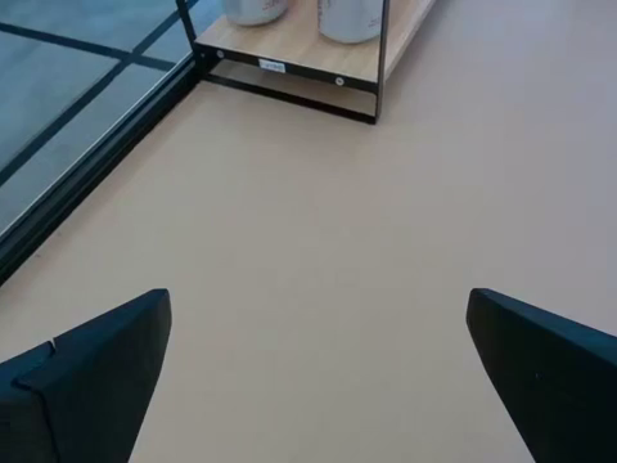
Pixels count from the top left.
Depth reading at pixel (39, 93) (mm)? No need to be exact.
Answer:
approx. 1799 mm
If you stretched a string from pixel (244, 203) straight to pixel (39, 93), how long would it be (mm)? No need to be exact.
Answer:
approx. 1953 mm
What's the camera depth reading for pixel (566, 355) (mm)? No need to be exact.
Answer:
approx. 78 mm
